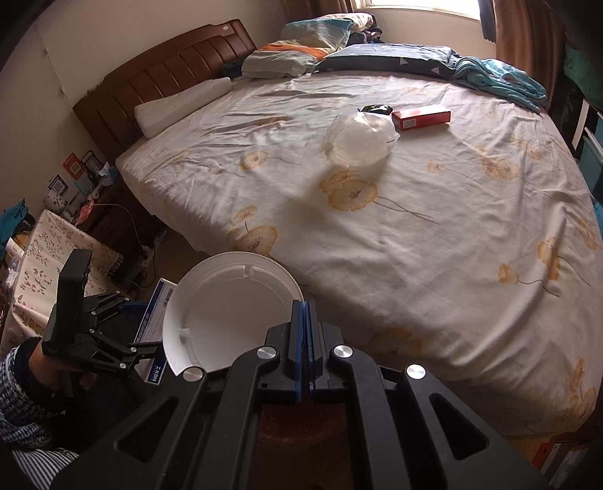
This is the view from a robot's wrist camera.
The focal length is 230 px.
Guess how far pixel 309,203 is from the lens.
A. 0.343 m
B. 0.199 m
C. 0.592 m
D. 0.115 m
A
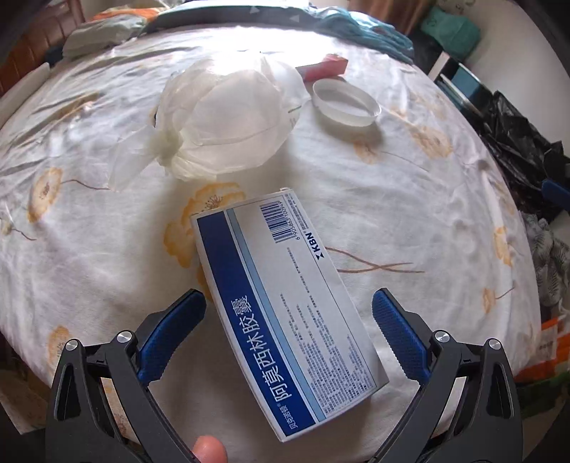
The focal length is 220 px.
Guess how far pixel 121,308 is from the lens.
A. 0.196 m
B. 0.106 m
B
